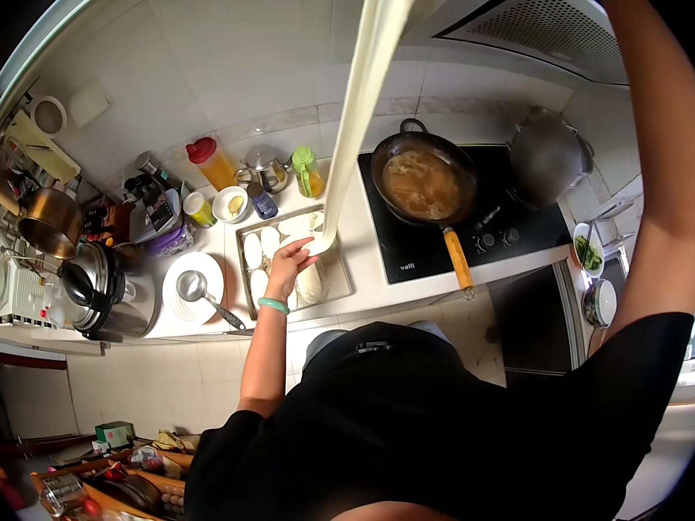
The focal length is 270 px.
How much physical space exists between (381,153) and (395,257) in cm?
30.2

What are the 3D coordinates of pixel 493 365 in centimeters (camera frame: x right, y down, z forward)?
(88.2, 62.8, 133.8)

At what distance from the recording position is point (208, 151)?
61.9cm

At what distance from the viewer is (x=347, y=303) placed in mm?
715

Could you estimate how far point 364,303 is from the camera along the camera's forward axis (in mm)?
717

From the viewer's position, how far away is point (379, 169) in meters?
0.717

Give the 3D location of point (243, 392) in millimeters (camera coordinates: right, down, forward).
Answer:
(-179, 231, 398)

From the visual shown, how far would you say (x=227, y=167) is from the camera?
0.744 metres

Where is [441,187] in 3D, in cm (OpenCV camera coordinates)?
(27.3, -21.0, 72.0)

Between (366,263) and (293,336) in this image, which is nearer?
(366,263)

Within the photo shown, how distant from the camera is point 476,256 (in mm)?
1062

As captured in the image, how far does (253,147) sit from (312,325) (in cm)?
106.9

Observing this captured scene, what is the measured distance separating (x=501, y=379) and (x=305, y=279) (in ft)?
4.262

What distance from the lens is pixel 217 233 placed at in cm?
77.7

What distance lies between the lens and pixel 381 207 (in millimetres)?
732

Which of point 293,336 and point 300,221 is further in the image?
point 293,336

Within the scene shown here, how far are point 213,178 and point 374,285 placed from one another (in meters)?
0.582

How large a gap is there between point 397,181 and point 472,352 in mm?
1207

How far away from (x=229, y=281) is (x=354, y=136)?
2.063 ft

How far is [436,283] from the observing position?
2.365ft
